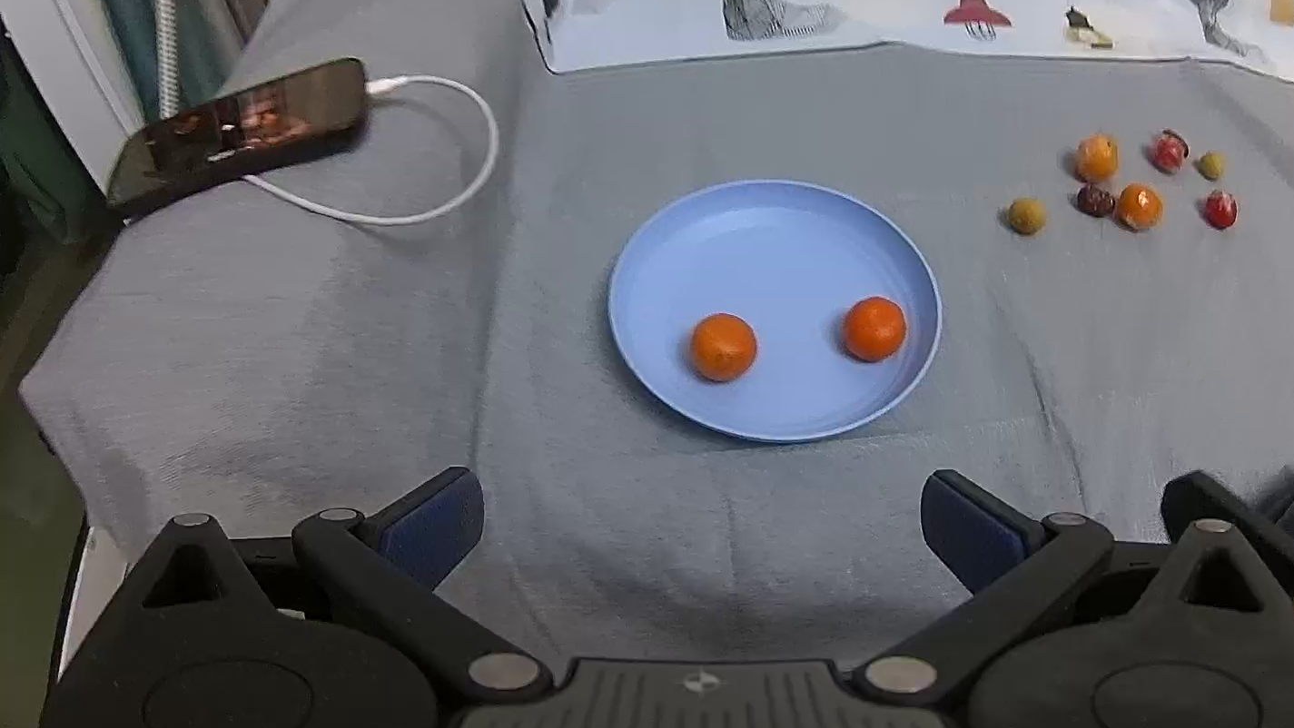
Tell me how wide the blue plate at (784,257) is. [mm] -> 201
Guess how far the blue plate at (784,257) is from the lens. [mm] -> 442
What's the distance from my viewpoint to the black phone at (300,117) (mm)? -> 300
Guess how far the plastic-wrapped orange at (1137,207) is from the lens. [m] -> 0.447
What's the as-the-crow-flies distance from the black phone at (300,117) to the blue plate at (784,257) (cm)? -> 30.8
